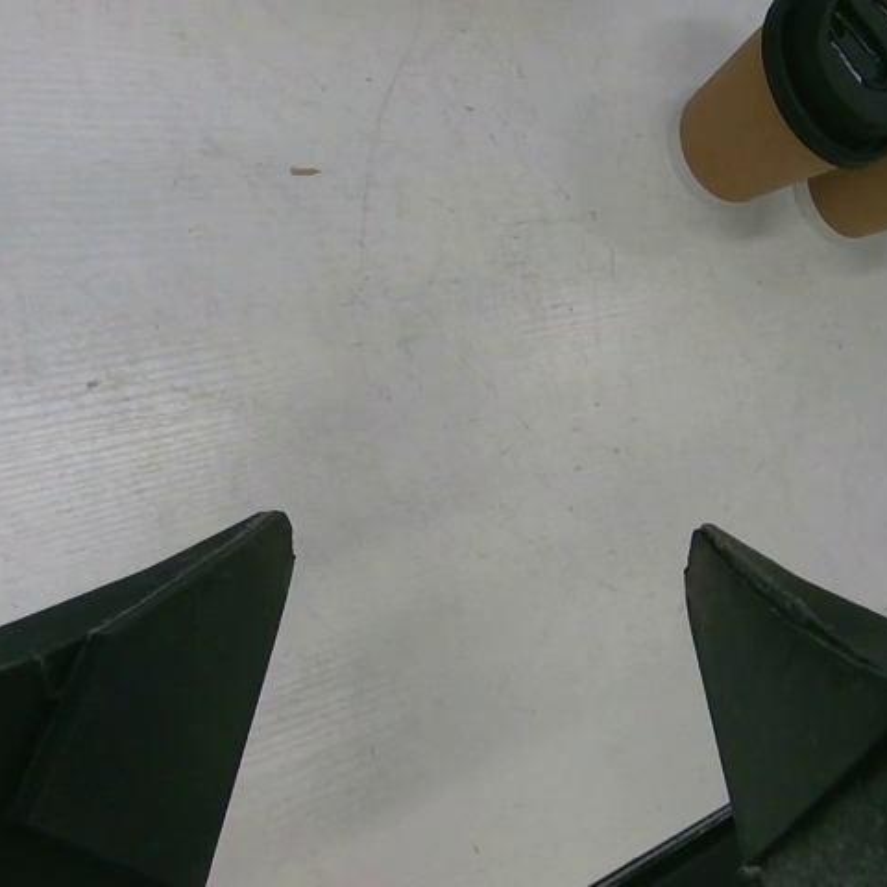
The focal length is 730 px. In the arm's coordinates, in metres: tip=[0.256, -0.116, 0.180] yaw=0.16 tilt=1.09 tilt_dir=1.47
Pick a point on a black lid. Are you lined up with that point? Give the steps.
Black lid: at (839, 56)
Spot straight below the gripper: (317, 544)
Error right in the image ≈ 0.192 m
Error up in the image ≈ 0.215 m
Image right, in the arm's axes = (cos(yaw), sin(yaw)) = (cos(0.16), sin(0.16)) = (0.987, 0.159)
Image up, in the arm's axes = (-sin(yaw), cos(yaw)) = (-0.159, 0.987)
Move = error right · image right + error up · image up = 0.192 · (0.987, 0.159) + 0.215 · (-0.159, 0.987) = (0.155, 0.243) m
Goal = tip + move = (0.256, -0.116) + (0.155, 0.243) = (0.411, 0.127) m
Length of the move = √(0.155² + 0.243²) = 0.288 m
Lined up (within 0.02 m)? 0.288 ≥ 0.02, so no
